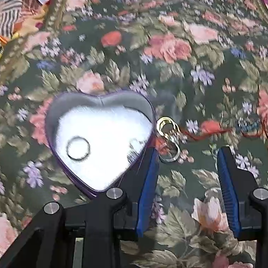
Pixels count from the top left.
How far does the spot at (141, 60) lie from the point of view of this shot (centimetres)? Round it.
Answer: 24 centimetres
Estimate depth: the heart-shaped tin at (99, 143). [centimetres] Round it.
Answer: 18 centimetres
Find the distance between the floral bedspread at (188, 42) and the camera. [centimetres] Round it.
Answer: 26 centimetres
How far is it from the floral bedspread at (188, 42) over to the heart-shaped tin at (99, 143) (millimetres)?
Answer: 182 millimetres
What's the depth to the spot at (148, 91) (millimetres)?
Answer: 239 millimetres
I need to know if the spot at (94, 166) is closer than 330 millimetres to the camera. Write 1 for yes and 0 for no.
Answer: 1
